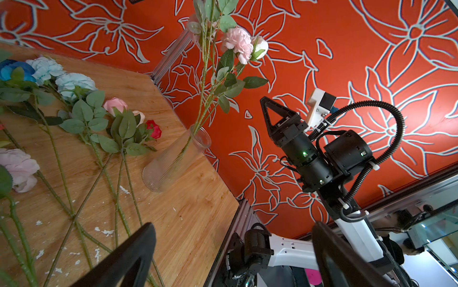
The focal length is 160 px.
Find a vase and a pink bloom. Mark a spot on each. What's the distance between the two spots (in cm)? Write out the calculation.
Vase: pixel (169, 165), depth ~ 41.4 cm
Pink bloom: pixel (236, 39), depth ~ 34.5 cm
Offset across the image ~ 31.5 cm
Depth offset = 41.4 - 34.5 = 6.9 cm
Distance = sqrt(offset across the image**2 + depth offset**2) = sqrt(31.5**2 + 6.9**2) = 32.2 cm
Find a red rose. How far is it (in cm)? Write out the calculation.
Position in the image: (151, 124)
Edges: (148, 120), (159, 137)
Span in the image = sqrt((159 - 148)**2 + (137 - 120)**2) = 20 px
Physical span ~ 6.5 cm
Depth = focal length * physical span / span in the image = 160 * 6.5 / 20 = 52.0 cm
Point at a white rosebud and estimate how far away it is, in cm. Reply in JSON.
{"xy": [261, 44], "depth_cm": 43.2}
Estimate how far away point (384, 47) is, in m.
0.544
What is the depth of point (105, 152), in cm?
40.3
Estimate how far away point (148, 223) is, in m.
0.092
